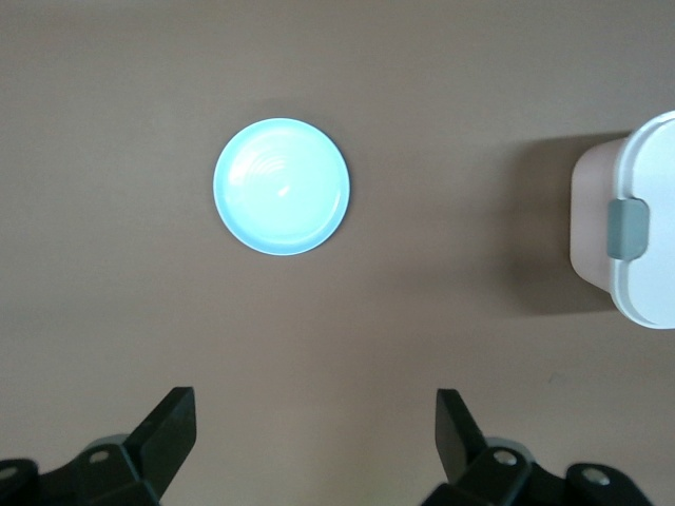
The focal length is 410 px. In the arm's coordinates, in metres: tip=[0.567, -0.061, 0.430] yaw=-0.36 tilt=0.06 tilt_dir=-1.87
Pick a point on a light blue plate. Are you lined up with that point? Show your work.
Light blue plate: pixel (280, 178)
Where the gripper would land: (332, 257)
Gap right in the picture ≈ -0.070 m
Gap up in the picture ≈ 0.114 m
Picture right, in the arm's axes = (cos(yaw), sin(yaw)) = (cos(-0.36), sin(-0.36)) = (0.936, -0.352)
Picture up, in the arm's axes = (-sin(yaw), cos(yaw)) = (0.352, 0.936)
Move = gap right × picture right + gap up × picture up = -0.070 × (0.936, -0.352) + 0.114 × (0.352, 0.936) = (-0.025, 0.131) m
Target = tip + move = (0.567, -0.061) + (-0.025, 0.131) = (0.542, 0.070) m
Distance to move = √((-0.025)² + 0.131²) = 0.133 m
Lined up (within 0.02 m)? 0.133 ≥ 0.02, so no
